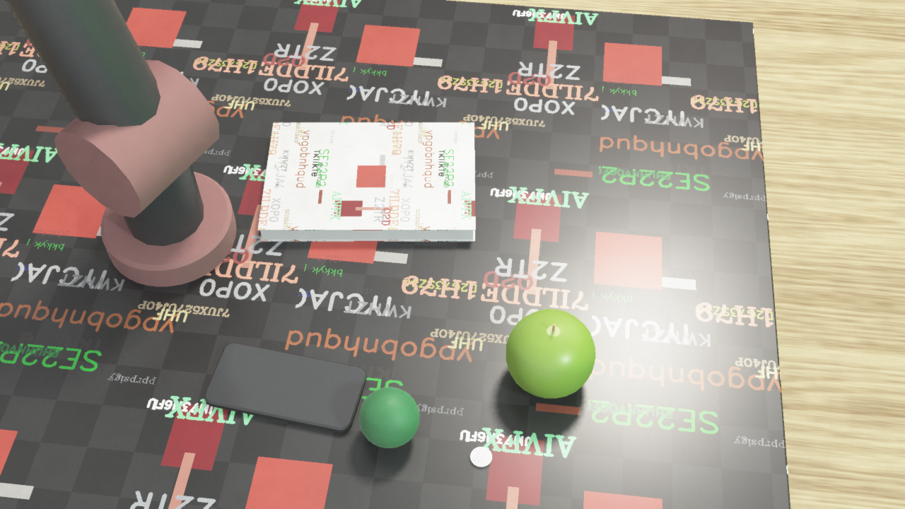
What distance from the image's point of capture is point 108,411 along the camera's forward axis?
3.287 ft

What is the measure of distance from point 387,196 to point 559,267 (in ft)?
0.640

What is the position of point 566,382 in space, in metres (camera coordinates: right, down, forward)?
(0.102, 0.114, 0.961)

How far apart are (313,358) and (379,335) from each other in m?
0.068

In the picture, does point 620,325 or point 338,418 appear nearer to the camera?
point 338,418

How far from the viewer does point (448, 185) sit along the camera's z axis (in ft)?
3.748

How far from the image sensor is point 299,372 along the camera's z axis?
101.7 centimetres

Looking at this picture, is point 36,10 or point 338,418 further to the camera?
point 338,418

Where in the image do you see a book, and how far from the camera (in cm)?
(370, 182), 114.5 cm

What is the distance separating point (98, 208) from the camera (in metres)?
1.150

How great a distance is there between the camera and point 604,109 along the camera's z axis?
4.056ft

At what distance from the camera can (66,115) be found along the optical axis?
4.050 feet

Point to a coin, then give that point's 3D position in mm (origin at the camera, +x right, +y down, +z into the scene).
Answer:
[481,457], at (26, 182, 970)

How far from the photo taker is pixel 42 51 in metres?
0.904

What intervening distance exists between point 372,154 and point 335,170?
0.045 metres

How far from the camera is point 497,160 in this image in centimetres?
119.0

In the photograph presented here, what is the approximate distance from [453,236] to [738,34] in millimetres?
469

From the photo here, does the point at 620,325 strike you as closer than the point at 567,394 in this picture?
No

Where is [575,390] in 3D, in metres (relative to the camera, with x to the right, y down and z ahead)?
(0.112, 0.124, 0.979)
